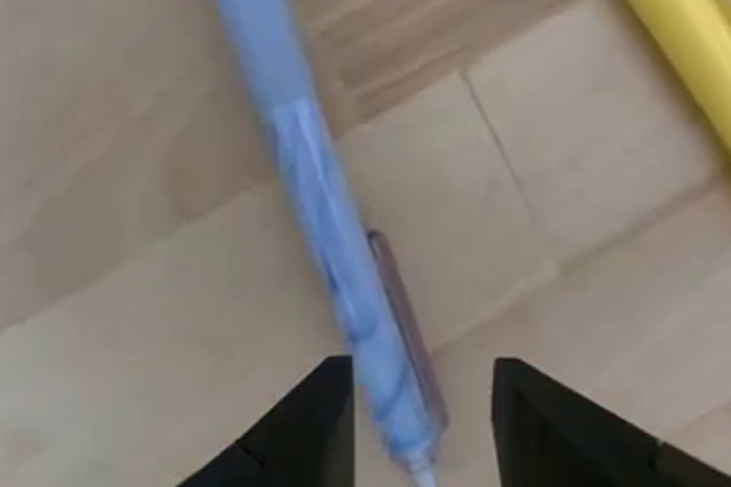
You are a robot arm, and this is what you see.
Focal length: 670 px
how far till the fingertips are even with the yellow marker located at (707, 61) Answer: Roughly 3.4 cm ahead of the tips.
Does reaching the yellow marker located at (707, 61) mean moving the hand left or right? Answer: Right!
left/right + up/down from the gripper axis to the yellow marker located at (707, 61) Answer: You'd move 5.5 cm to the right and 4.8 cm up.
